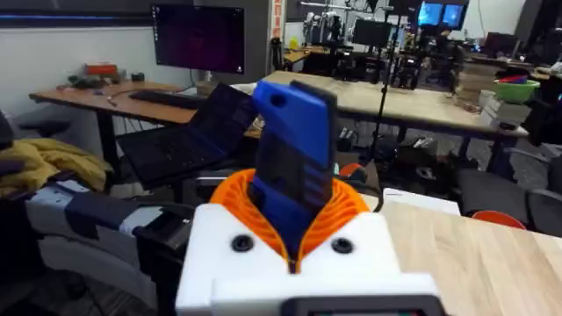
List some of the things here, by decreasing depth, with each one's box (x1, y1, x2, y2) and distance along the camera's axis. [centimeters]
black computer monitor: [442, 4, 467, 30]; 586.4 cm
black computer monitor: [484, 32, 519, 57]; 547.4 cm
black computer monitor: [353, 19, 392, 47]; 524.0 cm
orange box: [85, 63, 118, 75]; 214.0 cm
black computer monitor: [152, 4, 244, 74]; 188.3 cm
green bowl: [494, 80, 540, 104]; 184.9 cm
black keyboard: [129, 90, 205, 110]; 184.1 cm
yellow cloth: [0, 139, 112, 196]; 149.3 cm
black office chair: [458, 148, 562, 237]; 138.1 cm
black laptop: [118, 84, 257, 189]; 93.2 cm

